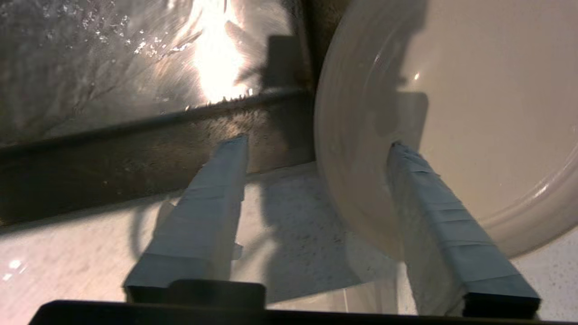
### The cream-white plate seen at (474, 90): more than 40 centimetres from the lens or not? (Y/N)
N

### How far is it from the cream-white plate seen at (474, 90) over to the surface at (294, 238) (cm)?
Estimated: 15 centimetres.

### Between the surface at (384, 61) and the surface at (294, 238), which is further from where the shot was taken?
The surface at (294, 238) is the more distant one.

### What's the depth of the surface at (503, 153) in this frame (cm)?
About 19 centimetres from the camera.

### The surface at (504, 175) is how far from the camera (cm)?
19 centimetres, roughly.

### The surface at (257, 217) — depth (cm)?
The depth is 20 centimetres.

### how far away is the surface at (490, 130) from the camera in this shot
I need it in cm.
It's about 18 centimetres away.

